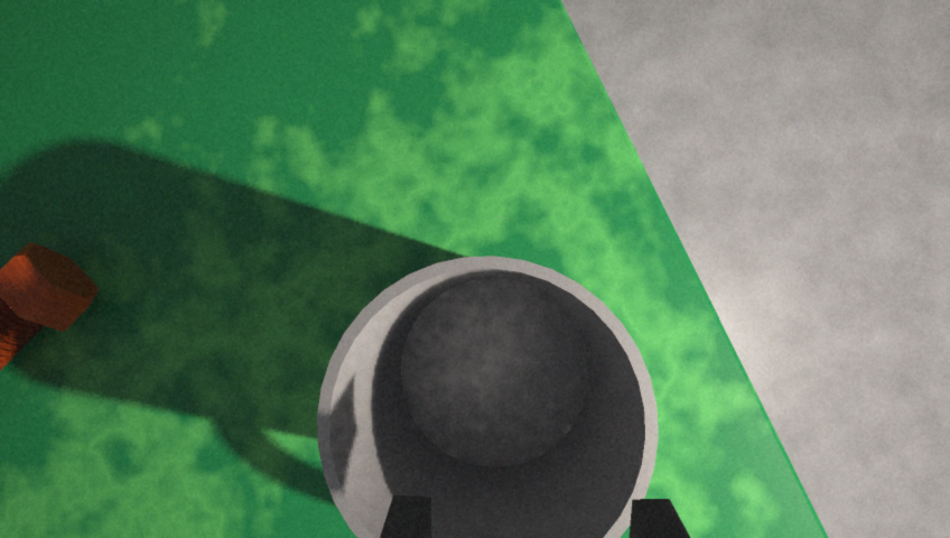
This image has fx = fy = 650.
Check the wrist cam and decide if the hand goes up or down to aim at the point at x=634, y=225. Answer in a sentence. Aiming the end effector at the point at x=634, y=225 requires, in the camera image, a move up.
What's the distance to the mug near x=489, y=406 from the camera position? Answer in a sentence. Looking through the camera, the mug near x=489, y=406 is about 10.2 inches away.
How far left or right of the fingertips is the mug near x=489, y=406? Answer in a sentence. Laterally, the mug near x=489, y=406 lies away from the gripper tips by 0.3 inches left.
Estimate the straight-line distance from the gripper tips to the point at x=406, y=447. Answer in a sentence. The point at x=406, y=447 is located 4.1 inches from the end effector's fingertips.
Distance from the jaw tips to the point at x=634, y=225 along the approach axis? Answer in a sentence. Depth-wise, along the approach, the point at x=634, y=225 lies in front of the fingers by 5.8 inches.
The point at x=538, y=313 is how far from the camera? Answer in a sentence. The distance between the lens and the point at x=538, y=313 is 10.3 inches.
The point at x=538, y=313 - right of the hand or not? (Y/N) Y
